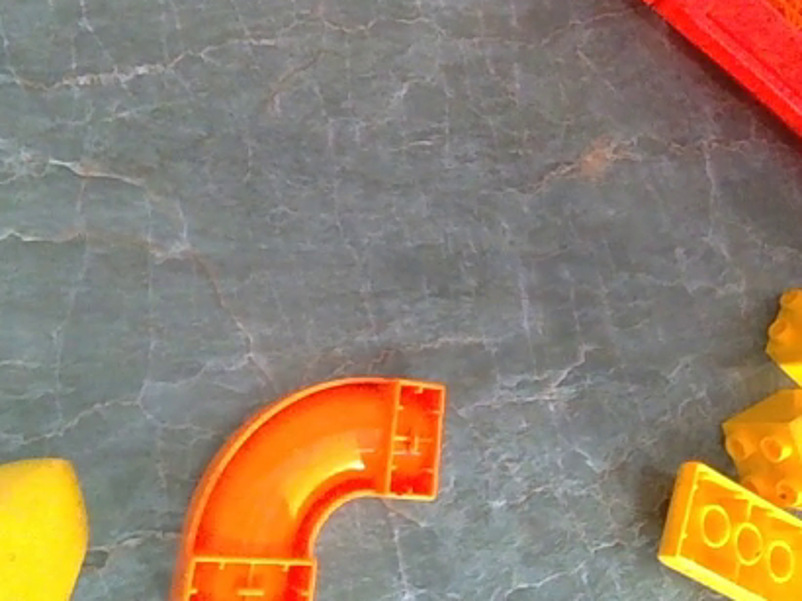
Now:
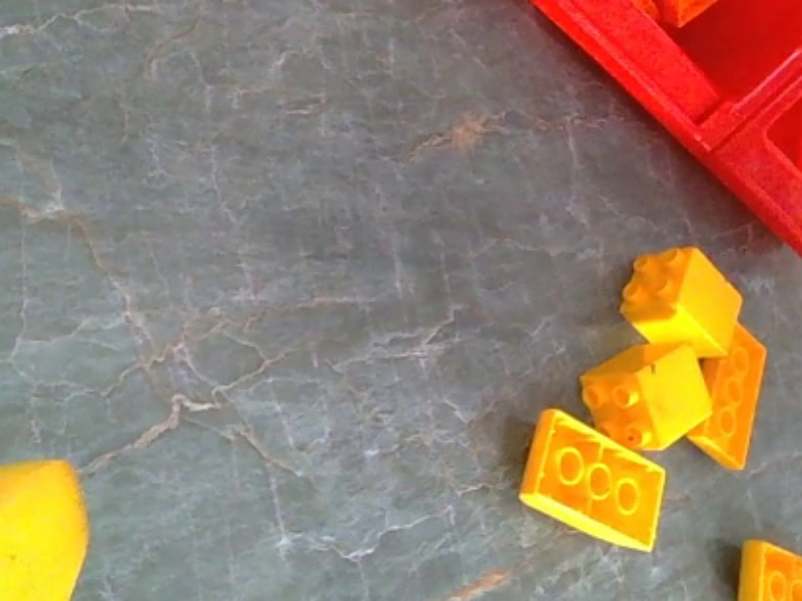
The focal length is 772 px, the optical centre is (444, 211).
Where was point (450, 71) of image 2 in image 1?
[578, 95]
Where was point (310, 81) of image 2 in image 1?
[433, 110]
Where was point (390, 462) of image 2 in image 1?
[517, 515]
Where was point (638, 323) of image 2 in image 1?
[787, 366]
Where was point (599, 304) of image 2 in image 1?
[742, 344]
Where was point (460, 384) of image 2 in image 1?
[592, 431]
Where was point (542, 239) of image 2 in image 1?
[679, 273]
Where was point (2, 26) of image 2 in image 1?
[133, 66]
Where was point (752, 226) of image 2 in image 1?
out of view
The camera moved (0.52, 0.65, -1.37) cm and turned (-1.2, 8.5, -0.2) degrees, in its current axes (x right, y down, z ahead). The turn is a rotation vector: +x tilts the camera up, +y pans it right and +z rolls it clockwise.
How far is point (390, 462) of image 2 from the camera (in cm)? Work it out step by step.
In image 1: (517, 515)
Lens distortion: small
Corrected for the turn = (517, 515) rotated by (1.2, -8.5, 0.2) degrees = (401, 496)
Shift in y = 496 − 462 = 34 px
Pixels from centre = 496 − 211 = 285 px
Depth = (focal length × move down − pixels from centre × move ahead) / shift = (772 × 0.65 − 285 × (-1.37)) / 34 = (501.8 − (-390.45)) / 34 = 892.25 / 34 = 26.2 cm
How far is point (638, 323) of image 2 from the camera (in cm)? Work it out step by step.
In image 1: (787, 366)
Lens distortion: small
Corrected for the turn = (787, 366) rotated by (1.2, -8.5, 0.2) degrees = (656, 343)
Shift in y = 343 − 323 = 20 px
Pixels from centre = 343 − 211 = 132 px
Depth = (focal length × move down − pixels from centre × move ahead) / shift = (772 × 0.65 − 132 × (-1.37)) / 20 = (501.8 − (-180.84)) / 20 = 682.64 / 20 = 34.1 cm
